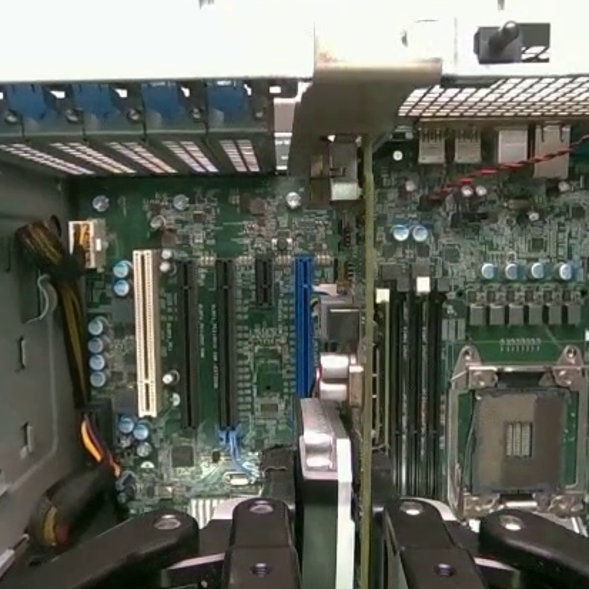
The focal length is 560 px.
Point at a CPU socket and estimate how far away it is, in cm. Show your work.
Pixel: (521, 439)
Edges: (448, 432), (586, 432)
Size in pixels = 586 − 448 = 138 px
Actual size ≈ 7.5 cm
Distance from the camera = focal length × actual size ÷ size in pixels = 560 × 7.5 ÷ 138 = 30.4 cm
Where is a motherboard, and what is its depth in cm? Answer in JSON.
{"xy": [250, 418], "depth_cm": 29.8}
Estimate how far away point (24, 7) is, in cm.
13.9
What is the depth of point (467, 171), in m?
0.29
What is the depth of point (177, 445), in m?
0.30
